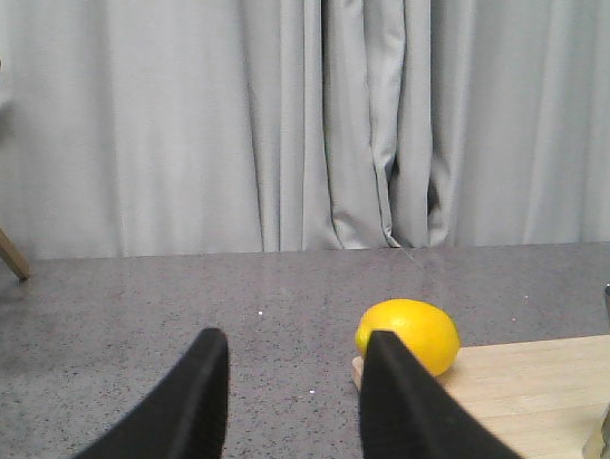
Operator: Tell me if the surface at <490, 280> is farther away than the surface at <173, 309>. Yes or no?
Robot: Yes.
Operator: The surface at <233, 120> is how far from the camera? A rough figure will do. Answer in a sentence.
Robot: The distance from the camera to the surface at <233, 120> comes out to 73 centimetres.
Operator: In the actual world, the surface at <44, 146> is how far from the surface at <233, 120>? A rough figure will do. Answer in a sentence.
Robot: The distance from the surface at <44, 146> to the surface at <233, 120> is 24 centimetres.
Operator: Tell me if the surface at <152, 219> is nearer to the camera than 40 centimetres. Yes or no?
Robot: No.
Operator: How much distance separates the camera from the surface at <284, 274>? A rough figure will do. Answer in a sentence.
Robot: The surface at <284, 274> is at a depth of 71 centimetres.
